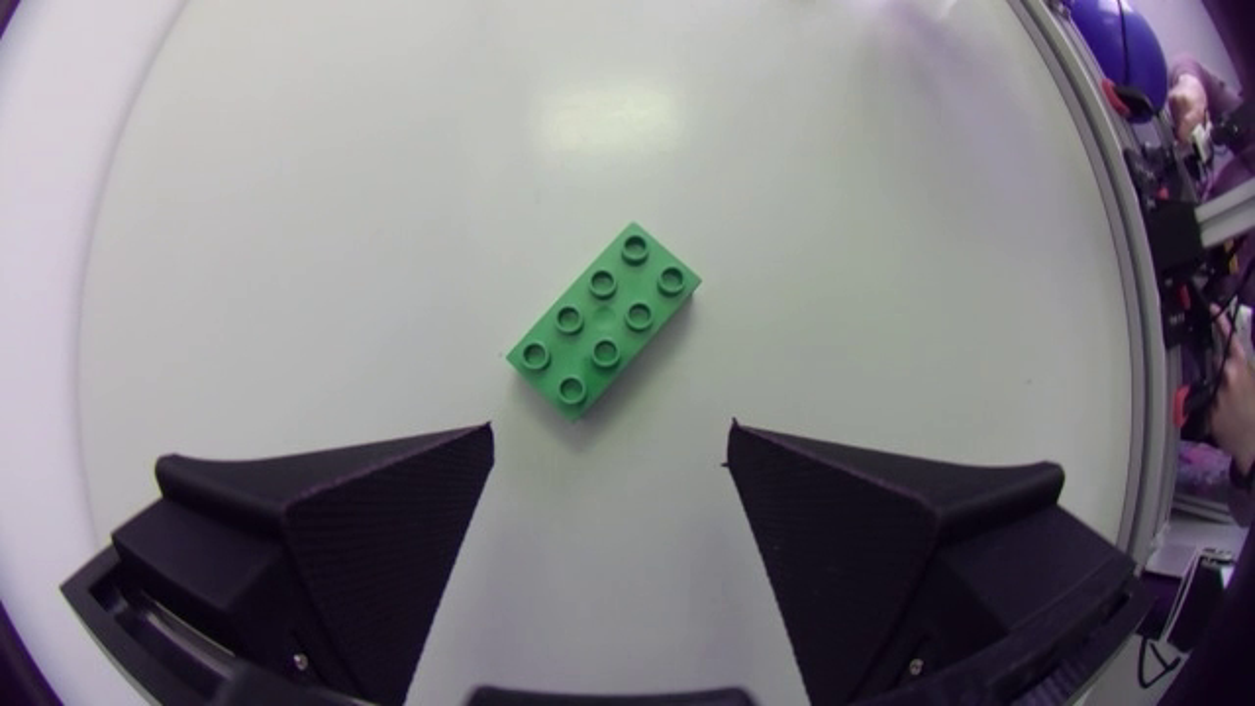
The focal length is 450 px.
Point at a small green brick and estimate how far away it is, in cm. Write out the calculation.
Pixel: (634, 287)
Endpoints: (540, 391), (666, 251)
Apparent span = sqrt((666 - 540)^2 + (391 - 251)^2) = 188 px
True span ≈ 6.1 cm
Distance from the camera = focal length * true span / apparent span = 450 * 6.1 / 188 = 14.6 cm
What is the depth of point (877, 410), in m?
0.157
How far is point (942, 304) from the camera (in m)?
0.162
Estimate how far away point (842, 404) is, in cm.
15.8
